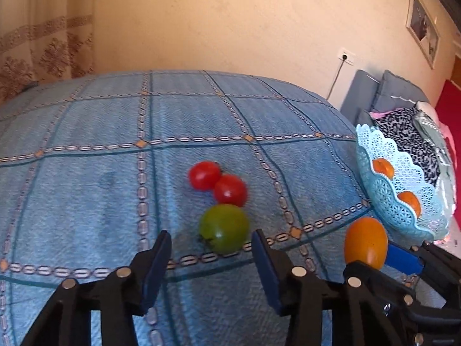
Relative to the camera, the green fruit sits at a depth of 0.122 metres.
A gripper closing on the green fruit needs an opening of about 0.032 metres.
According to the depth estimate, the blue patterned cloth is 0.149 metres from the camera.
